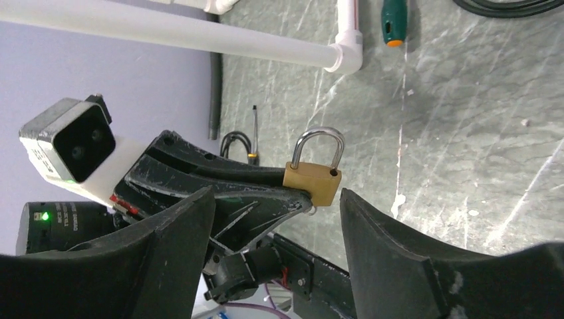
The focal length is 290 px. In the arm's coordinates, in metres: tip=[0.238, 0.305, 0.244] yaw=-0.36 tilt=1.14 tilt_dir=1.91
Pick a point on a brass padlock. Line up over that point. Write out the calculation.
Brass padlock: at (312, 177)
Spot straight below the gripper: (473, 163)
Gap right in the image ≈ -0.018 m
Gap up in the image ≈ 0.002 m
Image right, in the arm's axes = (cos(yaw), sin(yaw)) = (cos(-0.36), sin(-0.36)) = (0.936, -0.352)
Image up, in the arm's axes = (-sin(yaw), cos(yaw)) = (0.352, 0.936)
Move = gap right * image right + gap up * image up = -0.018 * (0.936, -0.352) + 0.002 * (0.352, 0.936) = (-0.016, 0.008) m
Target = tip + move = (0.238, 0.305) + (-0.016, 0.008) = (0.222, 0.313) m
Distance to move = sqrt((-0.016)^2 + 0.008^2) = 0.018 m
Lined up before the move (within 0.02 m)? 0.018 < 0.02, so yes
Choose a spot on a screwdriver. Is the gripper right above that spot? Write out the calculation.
Screwdriver: at (390, 14)
Spot straight below the gripper: (473, 163)
Gap right in the image ≈ -0.076 m
Gap up in the image ≈ 0.155 m
Image right, in the arm's axes = (cos(yaw), sin(yaw)) = (cos(-0.36), sin(-0.36)) = (0.936, -0.352)
Image up, in the arm's axes = (-sin(yaw), cos(yaw)) = (0.352, 0.936)
Move = gap right * image right + gap up * image up = -0.076 * (0.936, -0.352) + 0.155 * (0.352, 0.936) = (-0.017, 0.172) m
Target = tip + move = (0.238, 0.305) + (-0.017, 0.172) = (0.221, 0.477) m
Distance to move = sqrt((-0.017)^2 + 0.172^2) = 0.173 m
Lined up (within 0.02 m)? 0.173 >= 0.02, so no
